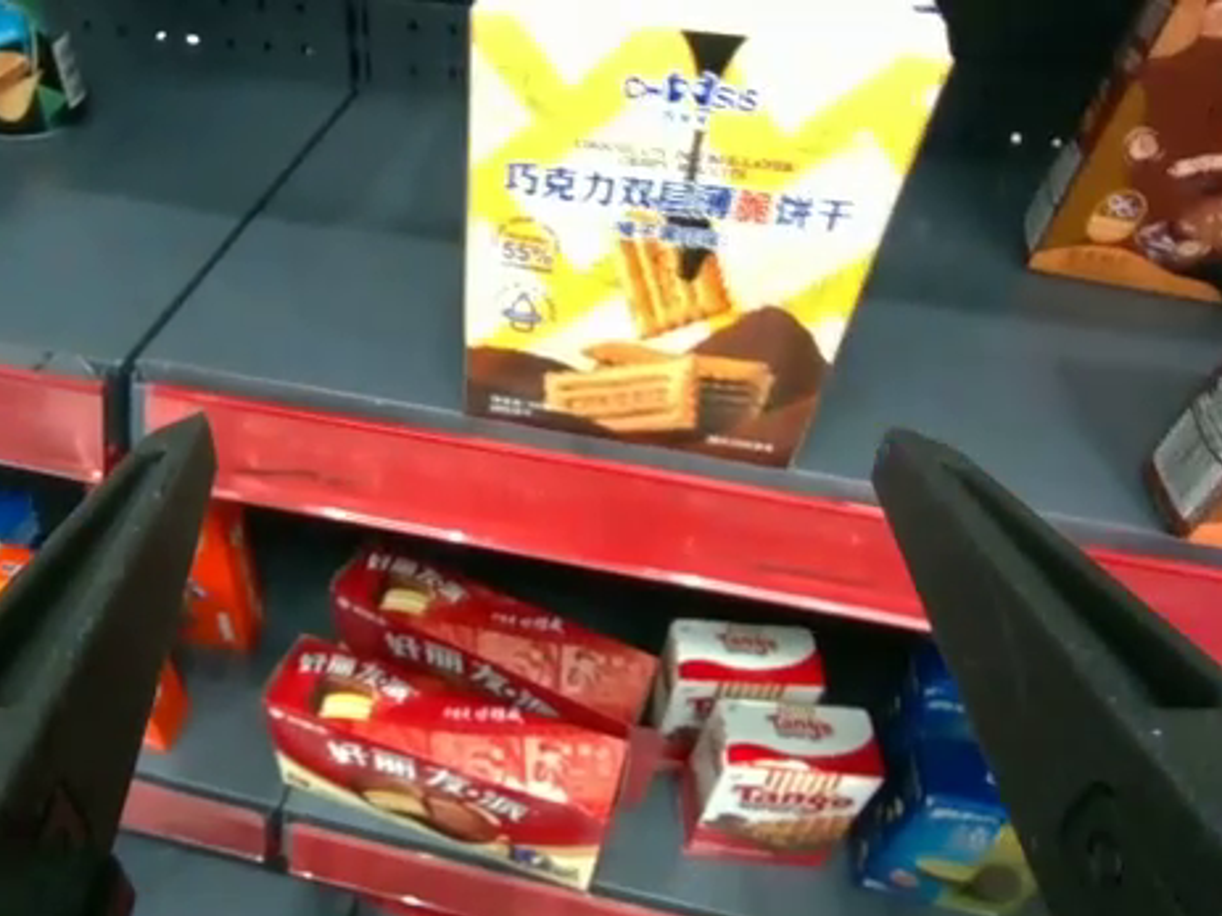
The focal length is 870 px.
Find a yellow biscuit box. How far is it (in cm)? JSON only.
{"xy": [695, 130], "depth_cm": 21.5}
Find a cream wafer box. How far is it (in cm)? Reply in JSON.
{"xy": [785, 766], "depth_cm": 50.4}
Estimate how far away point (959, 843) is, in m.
0.519
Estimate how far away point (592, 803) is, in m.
0.510
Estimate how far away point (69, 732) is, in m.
0.078
